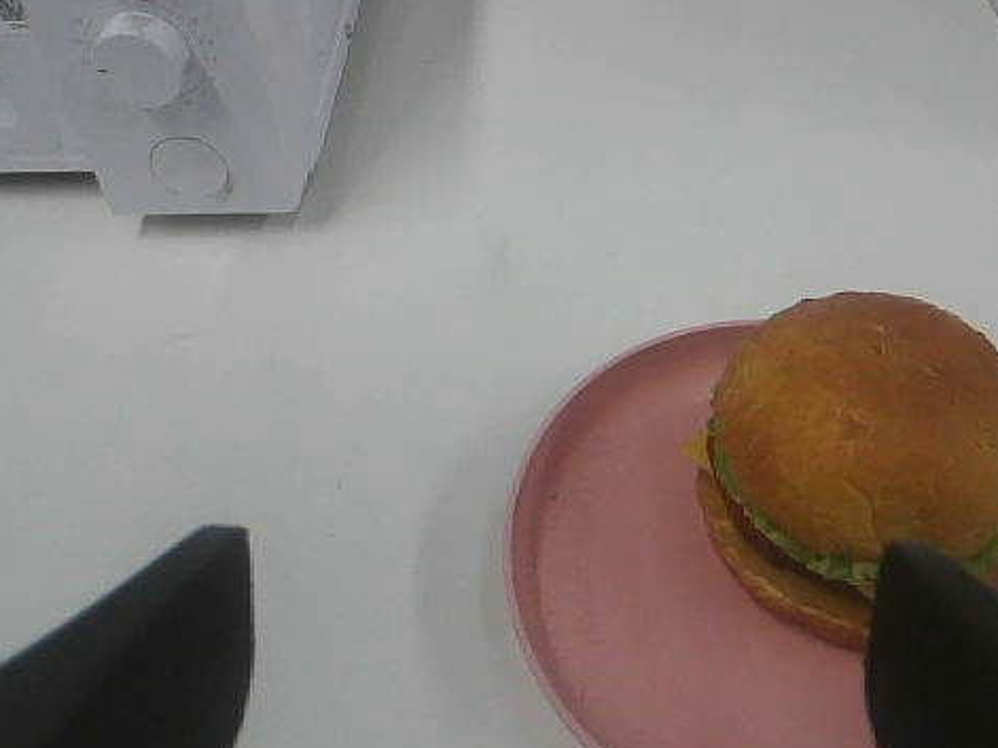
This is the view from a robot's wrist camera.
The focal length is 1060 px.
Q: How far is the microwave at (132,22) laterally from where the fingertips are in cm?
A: left 17.4
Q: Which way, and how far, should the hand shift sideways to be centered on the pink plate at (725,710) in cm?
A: right 5.5
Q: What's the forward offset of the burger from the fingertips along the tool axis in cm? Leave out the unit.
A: 18.9
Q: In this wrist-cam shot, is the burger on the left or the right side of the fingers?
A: right
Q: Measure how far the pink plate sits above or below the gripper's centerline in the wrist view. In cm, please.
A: down 17.3
